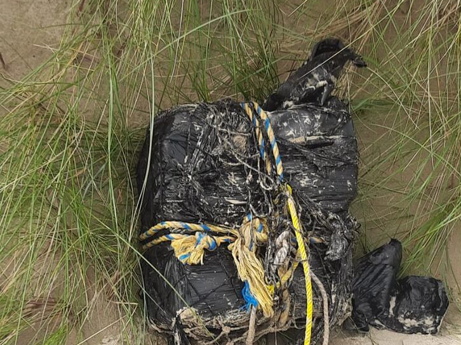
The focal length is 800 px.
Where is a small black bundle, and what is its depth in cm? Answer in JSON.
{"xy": [259, 269], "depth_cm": 161.3}
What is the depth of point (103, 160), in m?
1.79
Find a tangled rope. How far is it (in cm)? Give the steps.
Position in the image: (236, 245)
Edge pixels: (158, 222), (273, 286)
Size in pixels = sqrt((273 - 158)**2 + (286 - 222)**2) = 132 px
True size ~ 26.8 cm
Distance = focal length * true size / size in pixels = 800 * 26.8 / 132 = 162.4 cm
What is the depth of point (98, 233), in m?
1.74
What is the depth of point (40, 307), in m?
1.75
